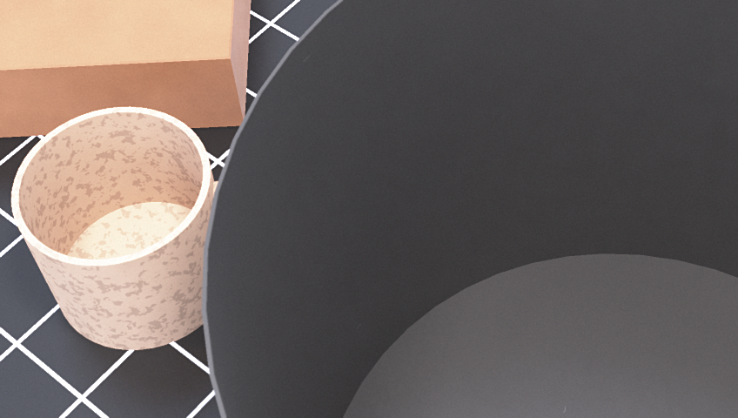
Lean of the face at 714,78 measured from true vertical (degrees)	3 degrees
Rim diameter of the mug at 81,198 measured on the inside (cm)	7.0 cm
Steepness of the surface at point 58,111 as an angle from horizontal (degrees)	90 degrees
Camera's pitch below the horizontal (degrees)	54 degrees
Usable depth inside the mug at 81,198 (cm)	6.0 cm
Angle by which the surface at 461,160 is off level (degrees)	86 degrees
